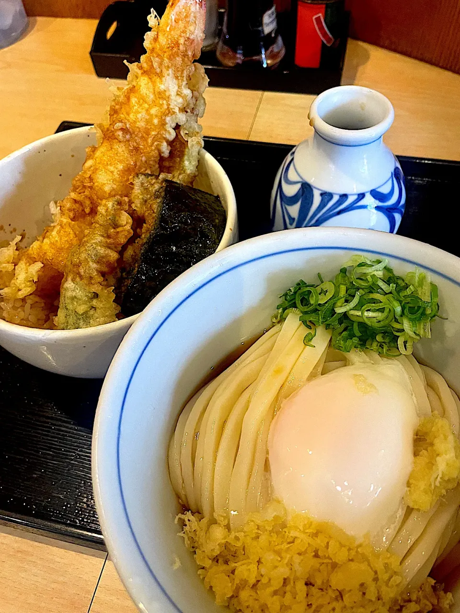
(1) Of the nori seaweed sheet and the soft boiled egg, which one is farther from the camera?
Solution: The nori seaweed sheet
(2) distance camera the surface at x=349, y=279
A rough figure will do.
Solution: 0.26 metres
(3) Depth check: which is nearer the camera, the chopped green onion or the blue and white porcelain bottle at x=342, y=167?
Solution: The chopped green onion
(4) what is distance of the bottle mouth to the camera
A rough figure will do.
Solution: 0.30 metres
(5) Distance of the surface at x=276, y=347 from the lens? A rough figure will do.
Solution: 0.27 metres
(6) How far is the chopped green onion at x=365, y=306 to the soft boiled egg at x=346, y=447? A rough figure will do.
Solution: 0.05 metres
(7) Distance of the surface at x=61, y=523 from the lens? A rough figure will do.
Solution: 0.29 metres
